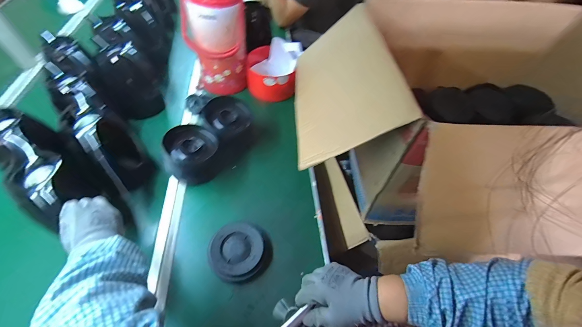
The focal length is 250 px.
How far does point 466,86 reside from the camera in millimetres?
923

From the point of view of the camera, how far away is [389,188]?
0.520 meters

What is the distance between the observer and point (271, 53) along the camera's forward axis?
862mm

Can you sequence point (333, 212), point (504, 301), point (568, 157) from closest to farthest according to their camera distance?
point (504, 301)
point (568, 157)
point (333, 212)

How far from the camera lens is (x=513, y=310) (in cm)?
29.5

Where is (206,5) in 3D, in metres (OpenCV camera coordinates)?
(-0.221, -0.412, 0.645)

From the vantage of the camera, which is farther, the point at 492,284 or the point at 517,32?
the point at 517,32

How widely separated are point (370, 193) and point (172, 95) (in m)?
0.715

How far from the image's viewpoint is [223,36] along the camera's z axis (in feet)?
2.273

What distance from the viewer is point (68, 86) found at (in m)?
0.556

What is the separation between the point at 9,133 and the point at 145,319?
0.473 meters

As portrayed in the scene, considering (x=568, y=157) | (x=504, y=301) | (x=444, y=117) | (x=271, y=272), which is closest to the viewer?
(x=504, y=301)

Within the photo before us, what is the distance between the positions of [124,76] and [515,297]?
905 millimetres

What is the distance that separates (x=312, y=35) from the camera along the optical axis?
1180 millimetres

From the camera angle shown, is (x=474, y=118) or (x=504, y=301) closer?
(x=504, y=301)

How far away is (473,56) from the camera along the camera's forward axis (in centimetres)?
80.3

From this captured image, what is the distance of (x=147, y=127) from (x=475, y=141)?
78.0 cm

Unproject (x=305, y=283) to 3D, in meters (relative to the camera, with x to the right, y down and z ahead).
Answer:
(0.024, 0.205, 0.421)

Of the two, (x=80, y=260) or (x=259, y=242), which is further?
(x=259, y=242)

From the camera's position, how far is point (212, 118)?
0.661 m

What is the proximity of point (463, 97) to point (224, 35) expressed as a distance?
71.0 centimetres

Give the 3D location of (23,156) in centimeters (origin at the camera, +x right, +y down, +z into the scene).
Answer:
(-45.4, -1.1, 41.9)

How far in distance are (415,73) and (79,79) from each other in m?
1.034
